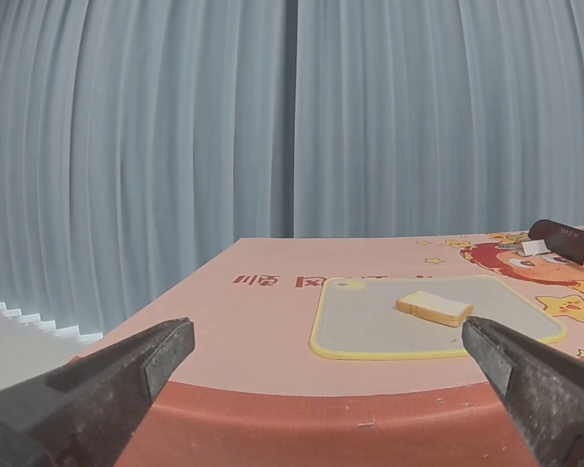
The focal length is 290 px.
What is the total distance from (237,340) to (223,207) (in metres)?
1.043

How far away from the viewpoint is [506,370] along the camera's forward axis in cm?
7.1

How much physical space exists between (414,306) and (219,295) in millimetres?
245

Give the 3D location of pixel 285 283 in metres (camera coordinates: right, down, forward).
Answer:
(-0.010, 0.075, 0.437)

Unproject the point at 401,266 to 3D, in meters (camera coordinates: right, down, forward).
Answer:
(0.188, 0.062, 0.488)

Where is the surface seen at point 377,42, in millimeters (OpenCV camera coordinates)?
(376, -843, 1076)

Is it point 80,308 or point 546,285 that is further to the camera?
point 80,308

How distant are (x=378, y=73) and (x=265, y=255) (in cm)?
99.4

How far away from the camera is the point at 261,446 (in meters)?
0.177

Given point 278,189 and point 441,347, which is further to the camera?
point 278,189

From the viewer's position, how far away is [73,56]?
1236mm

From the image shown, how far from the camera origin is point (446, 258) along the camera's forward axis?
0.519 m

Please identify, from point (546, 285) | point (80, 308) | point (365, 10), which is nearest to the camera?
point (546, 285)

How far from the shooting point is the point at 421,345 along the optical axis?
9.75 inches

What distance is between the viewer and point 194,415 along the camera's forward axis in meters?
0.184

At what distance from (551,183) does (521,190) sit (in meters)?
0.190

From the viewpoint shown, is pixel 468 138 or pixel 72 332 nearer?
pixel 468 138

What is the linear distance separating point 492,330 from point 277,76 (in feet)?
4.139

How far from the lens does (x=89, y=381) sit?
6.1 cm

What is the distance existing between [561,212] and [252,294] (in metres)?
1.576

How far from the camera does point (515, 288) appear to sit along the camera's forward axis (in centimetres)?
33.9

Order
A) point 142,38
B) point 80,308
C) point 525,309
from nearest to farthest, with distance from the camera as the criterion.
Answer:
point 525,309
point 142,38
point 80,308

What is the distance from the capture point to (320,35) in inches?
43.39
